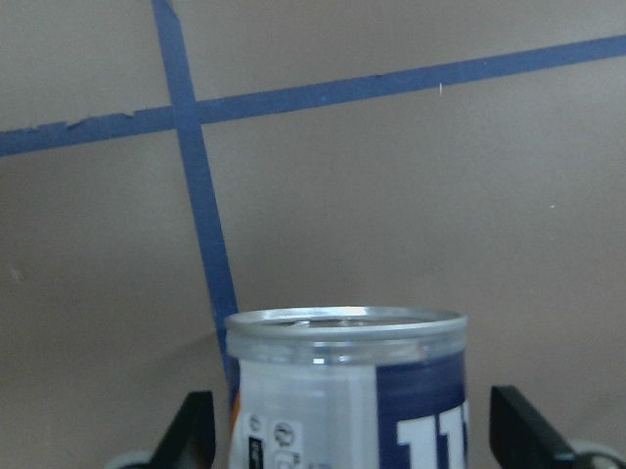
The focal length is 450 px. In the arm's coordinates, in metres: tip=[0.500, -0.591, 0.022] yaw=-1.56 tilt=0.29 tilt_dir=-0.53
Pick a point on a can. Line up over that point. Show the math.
Can: at (347, 392)
Spot straight below the gripper: (348, 399)
Gap right in the image ≈ -0.005 m
Gap up in the image ≈ 0.007 m
Image right, in the arm's axes = (cos(yaw), sin(yaw)) = (cos(-1.56), sin(-1.56)) = (0.011, -1.000)
Image up, in the arm's axes = (-sin(yaw), cos(yaw)) = (1.000, 0.011)
Move = gap right * image right + gap up * image up = -0.005 * (0.011, -1.000) + 0.007 * (1.000, 0.011) = (0.007, 0.005) m
New position = tip + move = (0.500, -0.591) + (0.007, 0.005) = (0.507, -0.586) m
Distance to move = sqrt(0.007^2 + 0.005^2) = 0.009 m
Lined up before moving (within 0.02 m)? 0.009 < 0.02, so yes
